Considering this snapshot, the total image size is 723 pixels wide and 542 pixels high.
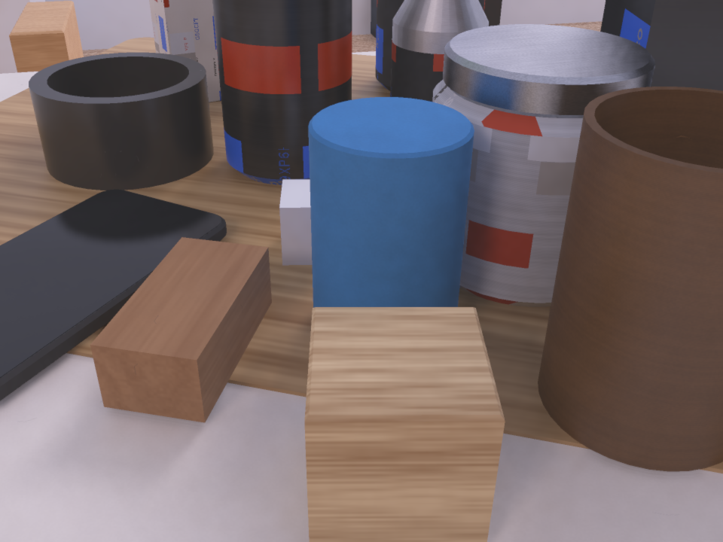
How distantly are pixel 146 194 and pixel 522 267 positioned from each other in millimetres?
209

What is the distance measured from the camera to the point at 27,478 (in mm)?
231

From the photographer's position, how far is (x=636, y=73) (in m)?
0.268

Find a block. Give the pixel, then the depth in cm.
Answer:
(184,330), 25.0 cm

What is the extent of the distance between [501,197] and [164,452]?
0.494 feet

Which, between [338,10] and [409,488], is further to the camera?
[338,10]

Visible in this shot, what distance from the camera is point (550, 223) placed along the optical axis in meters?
0.284

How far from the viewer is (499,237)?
0.957ft

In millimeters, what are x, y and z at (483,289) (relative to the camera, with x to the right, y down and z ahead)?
(50, 8, 306)

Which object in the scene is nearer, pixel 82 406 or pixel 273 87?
pixel 82 406

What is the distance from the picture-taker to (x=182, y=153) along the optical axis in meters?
0.410

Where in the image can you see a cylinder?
[388, 202]

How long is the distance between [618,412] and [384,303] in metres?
0.084

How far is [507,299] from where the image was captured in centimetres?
30.4

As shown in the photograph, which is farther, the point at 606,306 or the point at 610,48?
the point at 610,48

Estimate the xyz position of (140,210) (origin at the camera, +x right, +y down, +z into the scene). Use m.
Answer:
(-0.107, -0.029, 0.364)

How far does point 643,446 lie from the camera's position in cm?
23.0

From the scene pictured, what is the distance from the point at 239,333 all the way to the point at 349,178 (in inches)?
2.94

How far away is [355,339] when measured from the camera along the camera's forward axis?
0.211 m
